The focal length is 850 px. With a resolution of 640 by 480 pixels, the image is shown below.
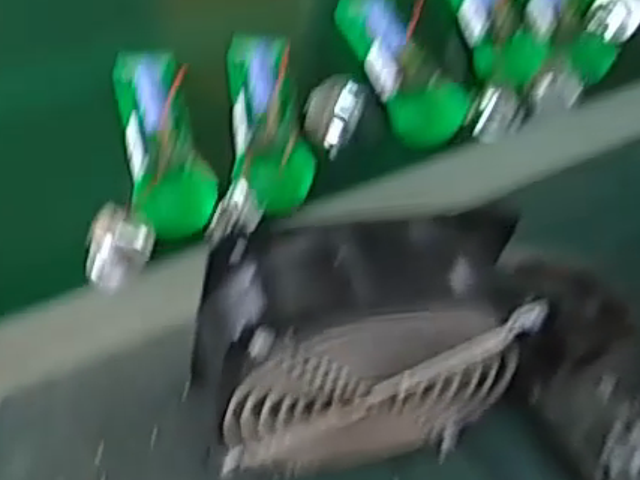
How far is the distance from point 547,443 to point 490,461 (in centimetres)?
3.4

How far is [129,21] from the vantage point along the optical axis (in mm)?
1290

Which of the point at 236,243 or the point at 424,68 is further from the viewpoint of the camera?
the point at 424,68

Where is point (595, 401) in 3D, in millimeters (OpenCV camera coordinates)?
(150, 89, 516)

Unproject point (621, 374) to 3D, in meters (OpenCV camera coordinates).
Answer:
(0.166, 0.074, 0.522)

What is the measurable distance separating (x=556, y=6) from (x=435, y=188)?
175 mm

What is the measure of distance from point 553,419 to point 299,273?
8.14 inches

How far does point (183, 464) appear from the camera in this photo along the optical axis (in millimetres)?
452

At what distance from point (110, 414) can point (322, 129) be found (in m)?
0.258

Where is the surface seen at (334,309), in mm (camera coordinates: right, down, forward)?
(5, 29, 368)

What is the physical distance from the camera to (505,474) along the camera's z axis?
48.8 centimetres

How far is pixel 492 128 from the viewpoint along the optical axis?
0.662 m

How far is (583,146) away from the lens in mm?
654

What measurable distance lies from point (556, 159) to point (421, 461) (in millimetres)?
277

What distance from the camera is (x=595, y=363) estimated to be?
0.519m

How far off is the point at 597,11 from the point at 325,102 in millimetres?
244

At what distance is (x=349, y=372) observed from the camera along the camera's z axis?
39.8 cm

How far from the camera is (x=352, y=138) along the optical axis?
637 millimetres

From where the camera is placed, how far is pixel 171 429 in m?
0.462
